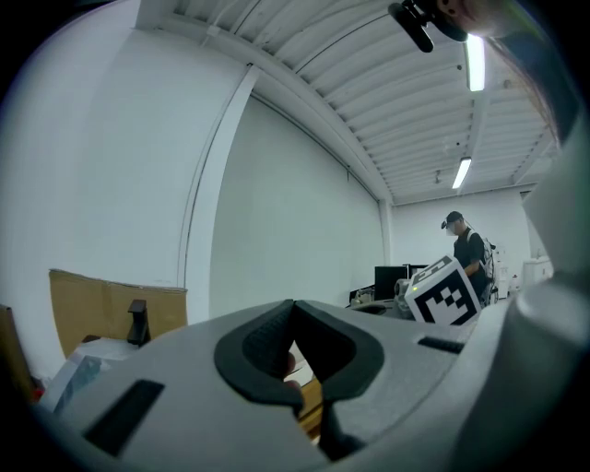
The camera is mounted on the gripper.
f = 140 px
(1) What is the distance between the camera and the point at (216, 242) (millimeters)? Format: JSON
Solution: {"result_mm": 728}
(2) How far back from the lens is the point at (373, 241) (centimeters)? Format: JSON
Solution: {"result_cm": 277.8}
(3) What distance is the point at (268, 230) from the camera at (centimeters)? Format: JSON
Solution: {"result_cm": 99.4}
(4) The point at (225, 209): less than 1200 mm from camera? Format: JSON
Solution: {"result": true}
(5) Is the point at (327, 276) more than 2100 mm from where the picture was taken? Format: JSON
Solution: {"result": false}
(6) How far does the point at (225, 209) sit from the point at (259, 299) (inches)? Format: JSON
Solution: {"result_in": 24.6}
